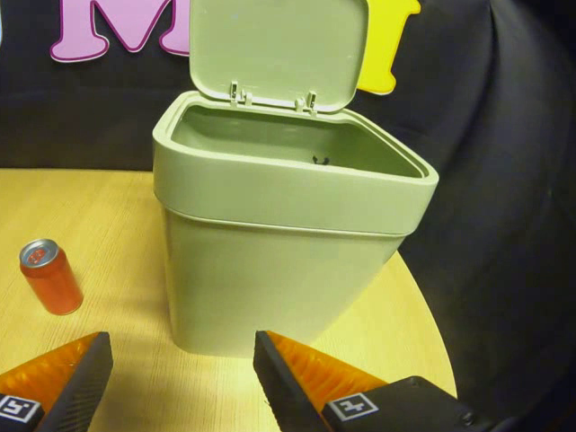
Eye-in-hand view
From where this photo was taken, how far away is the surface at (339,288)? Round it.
0.23 m.
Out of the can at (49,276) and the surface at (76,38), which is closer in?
The closer one is the can at (49,276).
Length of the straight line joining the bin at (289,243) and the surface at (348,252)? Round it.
Estimated: 0.04 m.
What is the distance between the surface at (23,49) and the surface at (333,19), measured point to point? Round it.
About 0.52 m apart.
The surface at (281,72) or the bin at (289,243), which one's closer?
The closer one is the bin at (289,243).
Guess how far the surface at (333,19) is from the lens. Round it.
About 0.25 m.
